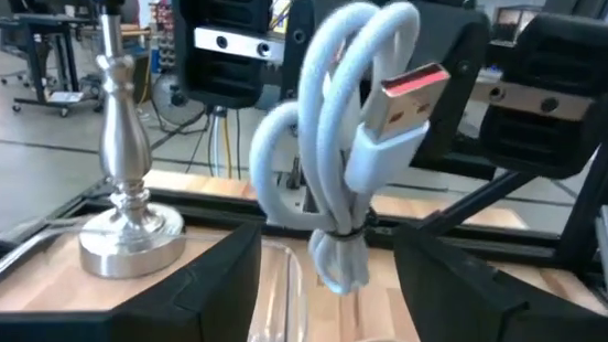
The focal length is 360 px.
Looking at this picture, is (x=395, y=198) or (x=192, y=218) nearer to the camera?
(x=192, y=218)

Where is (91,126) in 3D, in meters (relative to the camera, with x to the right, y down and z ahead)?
(-2.386, -0.502, 3.951)

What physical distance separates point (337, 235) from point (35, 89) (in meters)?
5.48

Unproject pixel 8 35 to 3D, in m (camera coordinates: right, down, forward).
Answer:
(-3.596, -1.641, 4.250)

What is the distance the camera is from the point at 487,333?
6.3cm

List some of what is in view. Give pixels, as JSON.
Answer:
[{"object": "metal plug", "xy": [409, 94]}]

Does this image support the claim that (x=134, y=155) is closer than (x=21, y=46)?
Yes

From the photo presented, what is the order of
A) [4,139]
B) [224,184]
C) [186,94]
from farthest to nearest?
[4,139]
[224,184]
[186,94]

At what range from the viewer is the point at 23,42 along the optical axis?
4.00m

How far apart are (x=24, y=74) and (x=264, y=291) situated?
6.04 metres

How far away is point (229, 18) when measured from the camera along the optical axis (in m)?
0.16

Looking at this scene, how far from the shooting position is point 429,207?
2.155 feet

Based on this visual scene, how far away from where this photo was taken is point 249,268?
0.09 m

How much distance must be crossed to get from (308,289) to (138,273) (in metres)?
0.21

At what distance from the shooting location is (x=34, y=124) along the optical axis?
3822 millimetres

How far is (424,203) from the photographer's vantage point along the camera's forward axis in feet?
2.22

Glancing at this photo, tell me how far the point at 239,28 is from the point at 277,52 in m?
0.02

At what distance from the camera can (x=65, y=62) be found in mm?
4364
